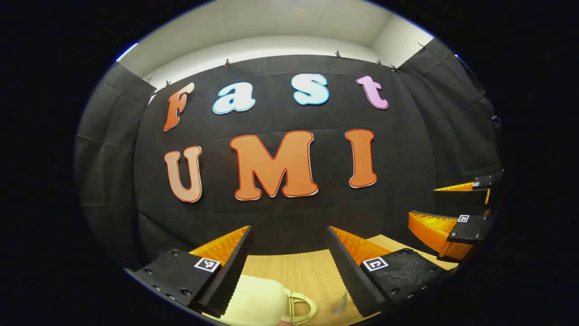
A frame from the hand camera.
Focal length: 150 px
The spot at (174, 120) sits 19.2 inches from the camera.
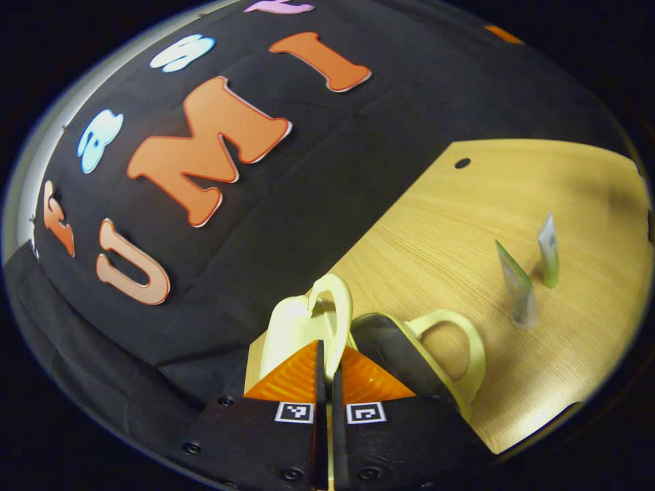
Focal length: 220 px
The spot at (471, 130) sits 19.9 inches from the camera.
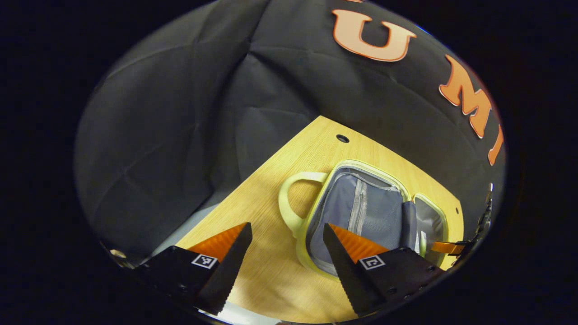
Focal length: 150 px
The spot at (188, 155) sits 19.3 inches from the camera.
